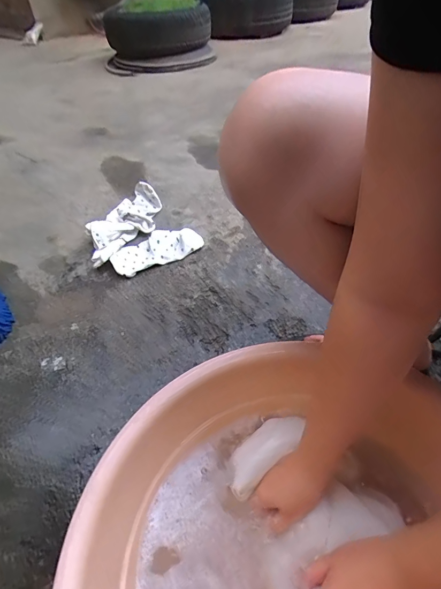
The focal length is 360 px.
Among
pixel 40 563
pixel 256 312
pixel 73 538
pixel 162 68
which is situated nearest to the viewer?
pixel 73 538

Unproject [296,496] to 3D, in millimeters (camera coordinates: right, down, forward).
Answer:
(87, 233, 420)

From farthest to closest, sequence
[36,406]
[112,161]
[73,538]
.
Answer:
[112,161], [36,406], [73,538]

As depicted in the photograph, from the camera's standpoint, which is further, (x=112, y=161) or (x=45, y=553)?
(x=112, y=161)

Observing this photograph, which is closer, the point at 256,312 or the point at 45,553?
the point at 45,553

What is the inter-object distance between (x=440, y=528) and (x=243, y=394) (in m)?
0.242

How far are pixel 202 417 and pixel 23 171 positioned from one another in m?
0.953

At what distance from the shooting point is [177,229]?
815mm

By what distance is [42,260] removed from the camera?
2.623 feet

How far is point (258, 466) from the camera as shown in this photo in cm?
45.5

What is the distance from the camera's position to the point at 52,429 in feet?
1.807

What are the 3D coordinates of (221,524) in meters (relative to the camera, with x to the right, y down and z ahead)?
(0.001, 0.265, 0.418)

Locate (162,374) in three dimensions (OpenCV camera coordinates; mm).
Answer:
(-97, 133, 608)

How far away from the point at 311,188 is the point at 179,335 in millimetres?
412

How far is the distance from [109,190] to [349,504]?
0.881 m

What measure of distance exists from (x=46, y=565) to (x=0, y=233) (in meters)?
0.716

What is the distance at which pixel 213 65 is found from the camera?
5.557 ft

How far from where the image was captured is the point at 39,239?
2.811 ft

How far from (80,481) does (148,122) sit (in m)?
1.150

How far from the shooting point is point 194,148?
1143 millimetres

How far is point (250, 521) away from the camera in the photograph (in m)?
0.426

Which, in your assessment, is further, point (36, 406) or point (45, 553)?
point (36, 406)

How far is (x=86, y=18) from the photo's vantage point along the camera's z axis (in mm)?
2080
